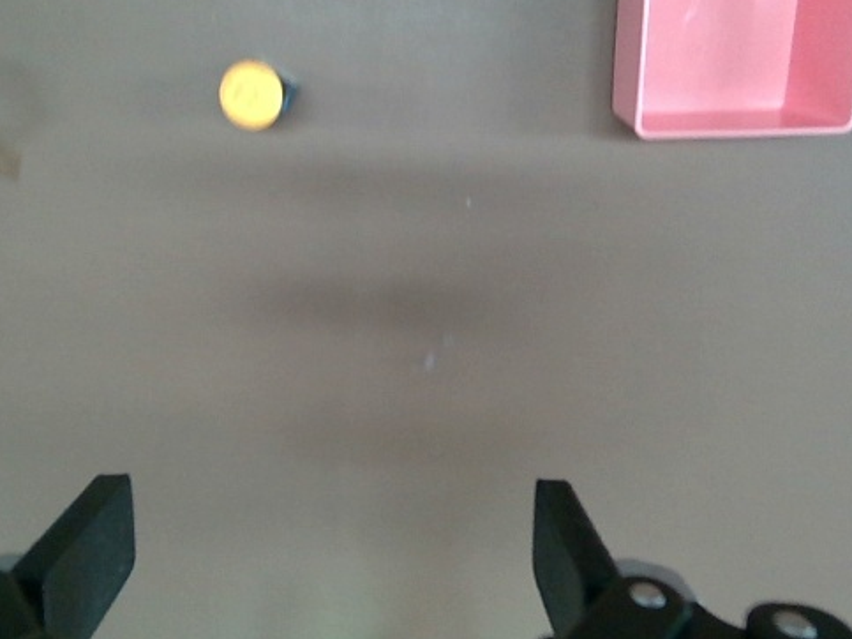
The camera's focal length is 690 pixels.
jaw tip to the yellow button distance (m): 0.31
